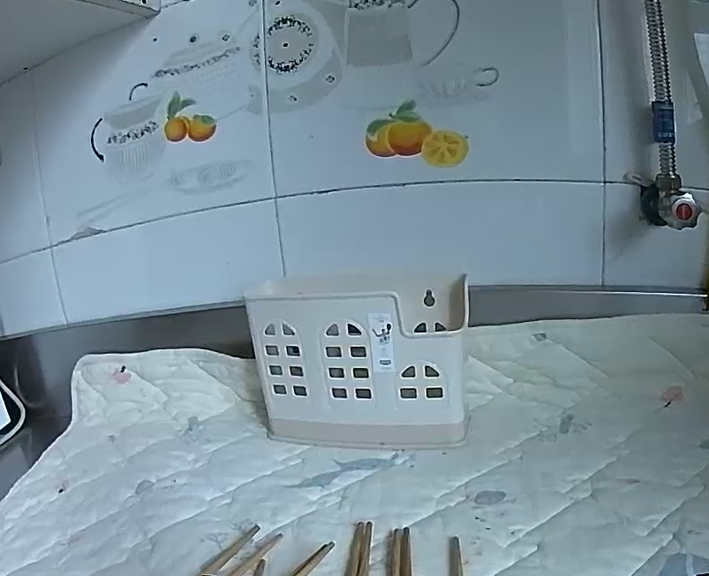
| viewer distance to pixel (8, 210) | 65.1 centimeters |
| farthest of pixel (593, 18) and pixel (114, 32) | pixel (114, 32) |
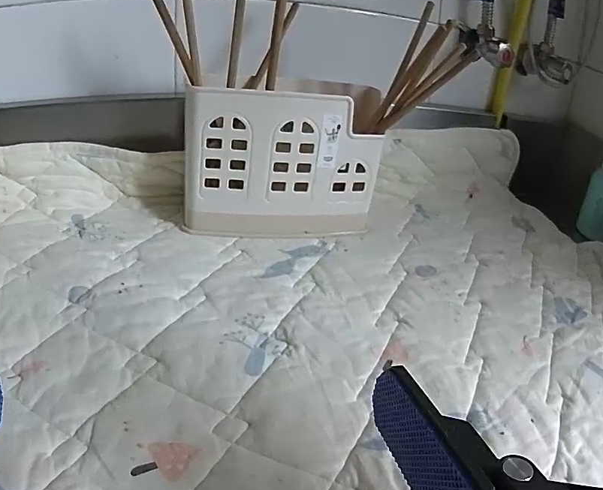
| viewer distance to pixel (552, 170) | 71.1 centimeters |
| farthest of pixel (45, 202) and pixel (336, 392) | pixel (45, 202) |
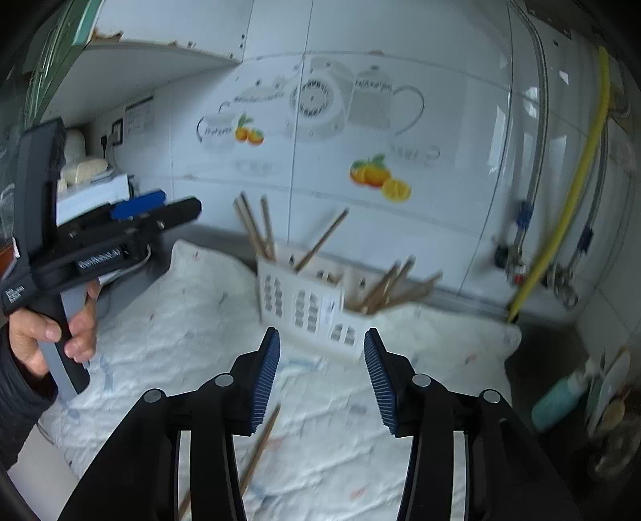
| viewer distance to pixel (491, 340) | 36.7 centimeters |
| farthest of pixel (174, 337) and pixel (356, 463) | pixel (174, 337) |
